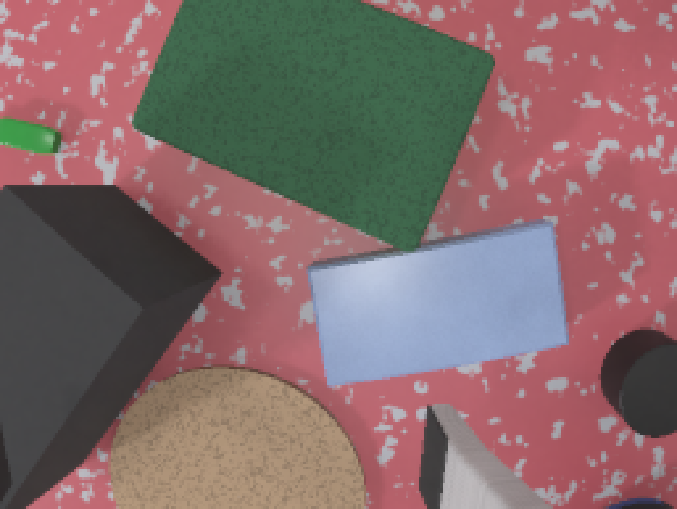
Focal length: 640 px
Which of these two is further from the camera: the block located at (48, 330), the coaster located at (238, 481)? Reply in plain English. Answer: That's the coaster.
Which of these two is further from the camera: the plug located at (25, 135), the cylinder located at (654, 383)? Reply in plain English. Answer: That's the plug.
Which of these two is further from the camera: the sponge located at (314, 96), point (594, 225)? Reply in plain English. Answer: That's point (594, 225).
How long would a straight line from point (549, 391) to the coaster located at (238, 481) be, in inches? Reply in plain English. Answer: Just about 5 inches.
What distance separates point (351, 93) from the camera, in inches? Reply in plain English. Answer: Maybe 7 inches.
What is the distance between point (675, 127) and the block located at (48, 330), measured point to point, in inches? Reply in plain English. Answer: They're about 8 inches apart.
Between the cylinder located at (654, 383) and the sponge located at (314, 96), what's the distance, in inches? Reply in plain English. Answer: approx 6 inches
